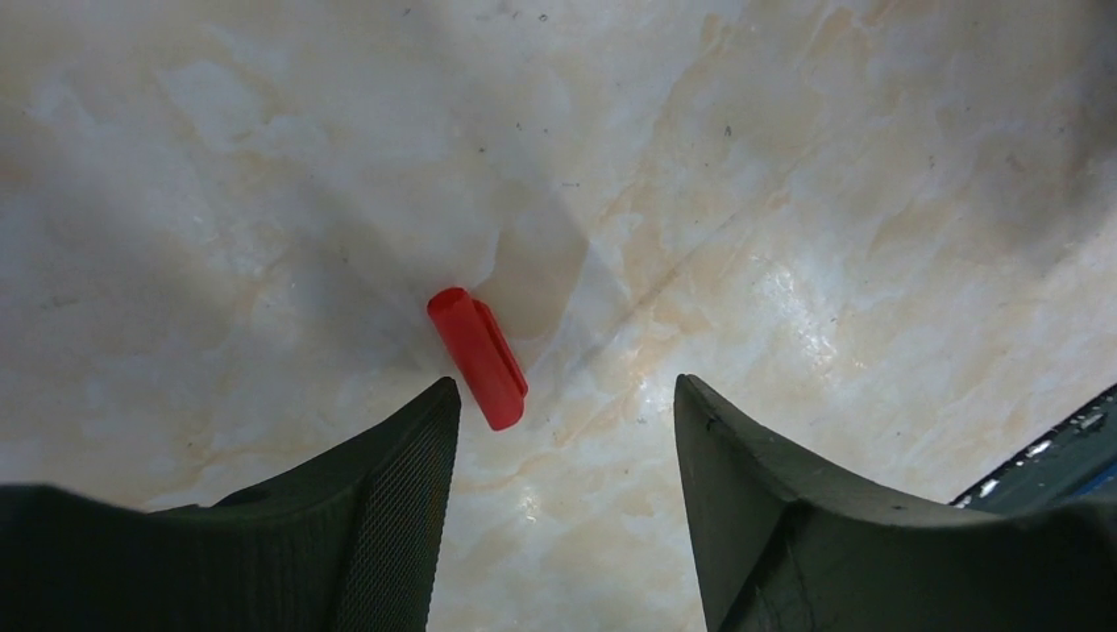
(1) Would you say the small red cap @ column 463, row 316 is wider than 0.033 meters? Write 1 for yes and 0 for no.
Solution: 0
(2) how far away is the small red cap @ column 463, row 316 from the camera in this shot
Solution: Around 143 millimeters
